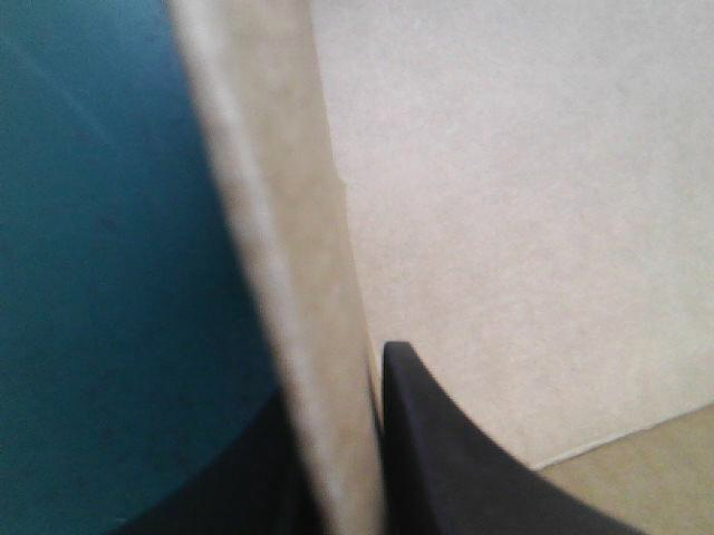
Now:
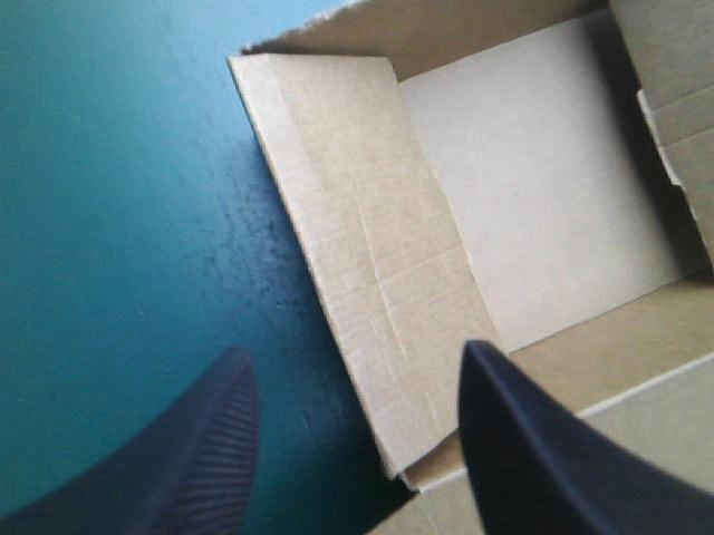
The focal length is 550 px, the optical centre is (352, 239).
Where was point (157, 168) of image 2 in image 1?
out of view
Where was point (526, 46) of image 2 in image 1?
out of view
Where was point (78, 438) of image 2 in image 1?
out of view
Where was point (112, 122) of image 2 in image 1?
out of view
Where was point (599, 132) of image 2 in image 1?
out of view
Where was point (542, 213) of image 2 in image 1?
out of view
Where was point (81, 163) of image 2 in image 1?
out of view
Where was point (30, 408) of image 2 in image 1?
out of view
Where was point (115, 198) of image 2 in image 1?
out of view
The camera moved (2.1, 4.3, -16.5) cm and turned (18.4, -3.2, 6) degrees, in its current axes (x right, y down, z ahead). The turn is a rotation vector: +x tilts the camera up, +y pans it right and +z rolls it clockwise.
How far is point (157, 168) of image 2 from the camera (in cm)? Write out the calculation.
Match in image 1: out of view, so can't triangulate
Estimated depth ≈ 32.5 cm
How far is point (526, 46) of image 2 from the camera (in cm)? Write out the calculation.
Match in image 1: out of view, so can't triangulate
Estimated depth ≈ 34.8 cm
